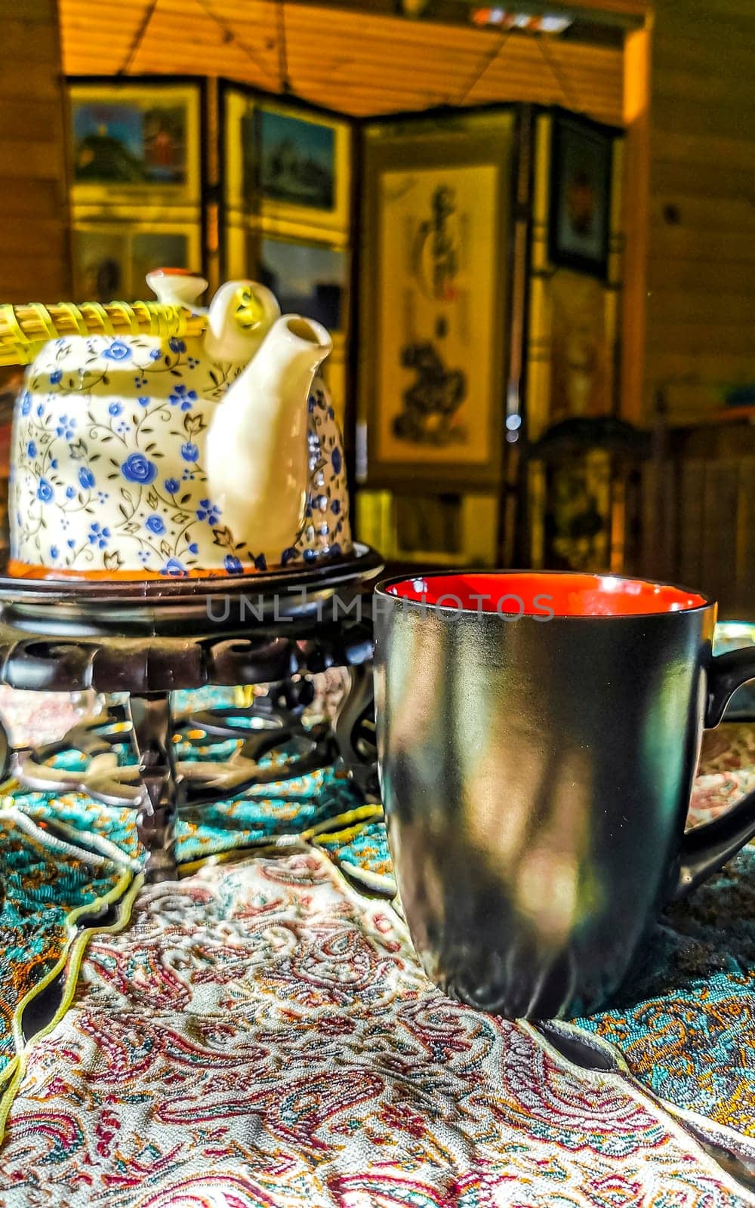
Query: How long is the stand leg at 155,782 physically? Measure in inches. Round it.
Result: 3
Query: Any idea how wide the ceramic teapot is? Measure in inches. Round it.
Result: 5
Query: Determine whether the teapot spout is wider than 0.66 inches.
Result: Yes
